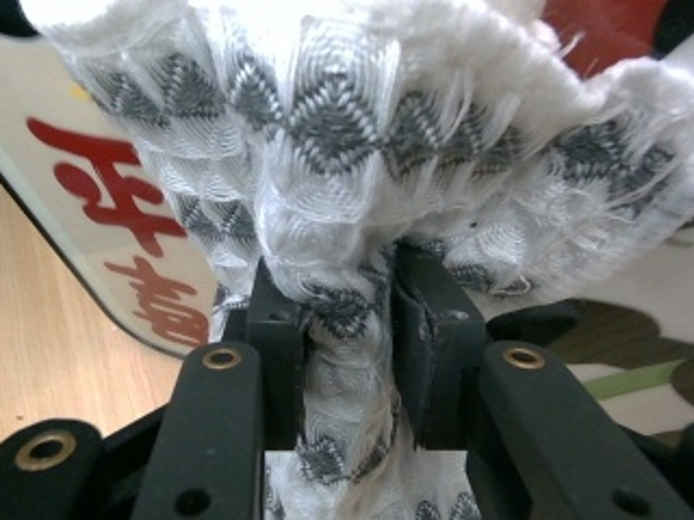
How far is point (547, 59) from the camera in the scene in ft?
0.209

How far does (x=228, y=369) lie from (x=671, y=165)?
0.233ft

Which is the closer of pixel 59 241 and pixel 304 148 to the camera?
pixel 304 148

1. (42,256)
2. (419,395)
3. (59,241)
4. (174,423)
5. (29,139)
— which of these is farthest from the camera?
(42,256)

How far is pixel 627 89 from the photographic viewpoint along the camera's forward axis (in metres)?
0.068

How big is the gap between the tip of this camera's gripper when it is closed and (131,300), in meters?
0.114

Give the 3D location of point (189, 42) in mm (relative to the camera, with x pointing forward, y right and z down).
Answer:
(66, -23, -31)

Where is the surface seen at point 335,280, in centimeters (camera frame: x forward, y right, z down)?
(7.7, -0.2, 0.3)

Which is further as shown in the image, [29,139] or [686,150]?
[29,139]

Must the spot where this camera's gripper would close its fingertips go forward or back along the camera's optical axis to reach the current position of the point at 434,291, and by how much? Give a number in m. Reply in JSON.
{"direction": "back", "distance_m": 0.032}

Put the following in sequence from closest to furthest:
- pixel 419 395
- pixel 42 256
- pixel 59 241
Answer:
1. pixel 419 395
2. pixel 59 241
3. pixel 42 256

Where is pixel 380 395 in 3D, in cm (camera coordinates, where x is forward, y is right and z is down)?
(8.6, 0.6, 2.4)

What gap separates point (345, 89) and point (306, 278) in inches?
1.21

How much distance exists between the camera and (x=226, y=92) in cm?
6.7

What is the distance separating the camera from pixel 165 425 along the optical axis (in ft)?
0.178

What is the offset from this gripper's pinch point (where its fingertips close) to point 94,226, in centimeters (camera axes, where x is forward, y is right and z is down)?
(3.8, -8.4, -1.8)

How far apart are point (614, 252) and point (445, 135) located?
3.7 cm

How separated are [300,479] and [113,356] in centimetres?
17.9

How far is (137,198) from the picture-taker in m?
0.132

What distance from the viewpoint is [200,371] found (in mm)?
65

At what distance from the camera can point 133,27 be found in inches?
2.64

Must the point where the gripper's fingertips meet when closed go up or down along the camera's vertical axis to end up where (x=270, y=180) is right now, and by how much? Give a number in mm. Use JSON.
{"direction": "up", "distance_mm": 19}

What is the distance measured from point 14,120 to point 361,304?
0.113m

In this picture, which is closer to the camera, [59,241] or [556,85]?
[556,85]

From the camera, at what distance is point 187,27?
66 millimetres

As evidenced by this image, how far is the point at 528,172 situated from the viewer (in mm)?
80

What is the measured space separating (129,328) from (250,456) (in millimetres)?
181
